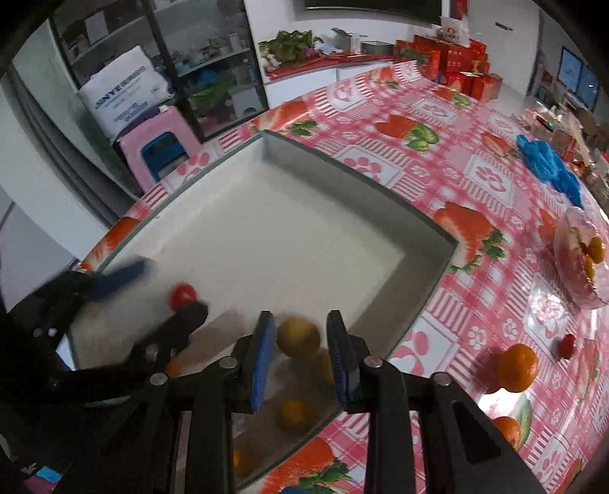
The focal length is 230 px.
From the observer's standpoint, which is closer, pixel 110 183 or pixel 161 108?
pixel 161 108

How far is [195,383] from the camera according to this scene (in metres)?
0.072

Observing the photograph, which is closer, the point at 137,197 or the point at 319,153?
the point at 319,153

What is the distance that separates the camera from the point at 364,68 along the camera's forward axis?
127.6 cm

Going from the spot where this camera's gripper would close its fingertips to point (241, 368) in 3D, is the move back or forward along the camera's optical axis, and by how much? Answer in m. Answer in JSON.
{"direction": "back", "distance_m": 0.050}

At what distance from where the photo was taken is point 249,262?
18.4cm

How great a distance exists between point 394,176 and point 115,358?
0.327m

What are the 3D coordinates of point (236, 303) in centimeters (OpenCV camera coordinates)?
(-4.7, 3.2, 16.9)

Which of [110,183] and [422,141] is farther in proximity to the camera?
[110,183]

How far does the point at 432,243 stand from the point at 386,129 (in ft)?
0.641

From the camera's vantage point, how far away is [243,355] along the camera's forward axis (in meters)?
0.090

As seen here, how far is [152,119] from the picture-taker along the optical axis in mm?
664

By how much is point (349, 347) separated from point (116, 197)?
1131mm

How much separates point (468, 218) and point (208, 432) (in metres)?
0.252

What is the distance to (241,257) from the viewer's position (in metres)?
0.188

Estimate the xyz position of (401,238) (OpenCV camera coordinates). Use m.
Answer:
(0.081, -0.017, 0.172)

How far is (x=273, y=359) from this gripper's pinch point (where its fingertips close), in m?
0.040

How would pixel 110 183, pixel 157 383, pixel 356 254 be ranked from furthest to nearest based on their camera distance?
pixel 110 183
pixel 356 254
pixel 157 383

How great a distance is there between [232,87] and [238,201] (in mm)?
1307

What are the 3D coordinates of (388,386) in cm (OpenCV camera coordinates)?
(3.0, 4.2, 6.5)

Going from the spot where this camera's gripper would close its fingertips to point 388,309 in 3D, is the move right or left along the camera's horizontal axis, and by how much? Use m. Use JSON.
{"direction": "right", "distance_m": 0.062}

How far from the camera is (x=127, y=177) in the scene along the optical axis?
829 millimetres

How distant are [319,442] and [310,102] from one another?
1.176 feet

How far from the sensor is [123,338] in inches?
6.34

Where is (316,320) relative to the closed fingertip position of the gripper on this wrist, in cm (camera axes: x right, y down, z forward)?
(1.1, 0.5, 2.7)

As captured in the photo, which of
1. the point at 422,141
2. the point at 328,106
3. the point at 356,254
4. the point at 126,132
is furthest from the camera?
the point at 126,132

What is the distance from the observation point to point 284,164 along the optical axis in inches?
8.93
